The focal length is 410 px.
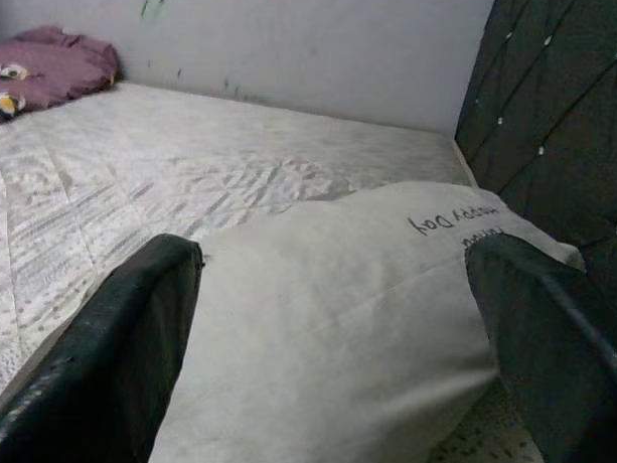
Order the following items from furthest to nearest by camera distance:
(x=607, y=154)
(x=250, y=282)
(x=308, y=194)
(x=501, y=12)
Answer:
(x=501, y=12) > (x=308, y=194) > (x=607, y=154) > (x=250, y=282)

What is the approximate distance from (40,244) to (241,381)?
490 millimetres

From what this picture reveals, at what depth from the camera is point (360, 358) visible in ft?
1.005

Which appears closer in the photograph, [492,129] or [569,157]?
[569,157]

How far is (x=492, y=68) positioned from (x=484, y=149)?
23.2 cm

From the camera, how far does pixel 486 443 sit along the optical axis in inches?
16.35

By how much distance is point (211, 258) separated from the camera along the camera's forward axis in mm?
392

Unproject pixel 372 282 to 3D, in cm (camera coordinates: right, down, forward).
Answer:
(5.6, 4.4, 36.3)

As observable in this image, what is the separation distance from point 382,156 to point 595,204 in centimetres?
63.6

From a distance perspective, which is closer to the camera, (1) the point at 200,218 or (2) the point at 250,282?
(2) the point at 250,282

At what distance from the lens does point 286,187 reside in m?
0.885

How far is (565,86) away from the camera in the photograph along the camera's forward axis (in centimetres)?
67.0

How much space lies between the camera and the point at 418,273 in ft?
1.262

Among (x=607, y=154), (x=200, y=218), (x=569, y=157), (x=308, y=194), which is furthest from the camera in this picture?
(x=308, y=194)

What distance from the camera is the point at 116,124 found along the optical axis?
109.6 cm

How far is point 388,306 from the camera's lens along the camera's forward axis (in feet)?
1.137

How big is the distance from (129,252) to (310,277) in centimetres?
38.0

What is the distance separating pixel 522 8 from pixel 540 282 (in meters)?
1.081

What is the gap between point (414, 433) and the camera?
0.297 m

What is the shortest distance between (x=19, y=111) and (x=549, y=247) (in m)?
1.244

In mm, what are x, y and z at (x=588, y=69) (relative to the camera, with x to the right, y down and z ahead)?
(416, -241, 613)

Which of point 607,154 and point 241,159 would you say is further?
point 241,159

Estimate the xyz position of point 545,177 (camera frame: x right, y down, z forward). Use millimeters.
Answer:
(390, -89, 680)
